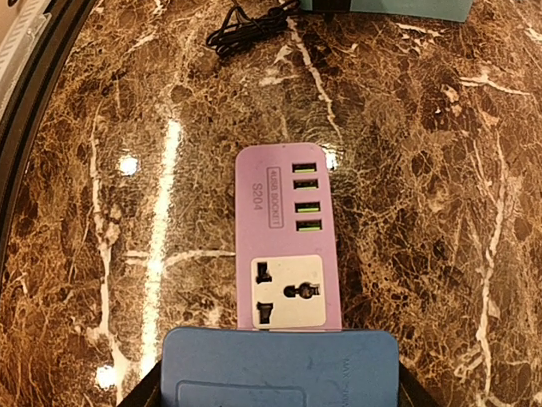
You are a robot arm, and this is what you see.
Estimate the camera's range to the point at [242, 340].
1. 7.8 cm
2. 5.5 cm
1
How far back from the lens is the point at [437, 346]?
1. 10.1 cm
2. 16.9 cm
3. 6.0 cm
2
Depth reading at the point at [509, 303]?
1. 35.9 cm
2. 17.2 cm
3. 51.9 cm
4. 24.9 cm
2
I want to know how far the point at [413, 315] is from the camera.
1. 17.6 cm
2. 7.4 cm
3. 11.5 cm
4. 4.8 cm
1
How far off is the point at [74, 114] from whoever took this picture?
1. 88.9 cm
2. 24.0 cm
3. 12.4 cm
4. 46.2 cm
2
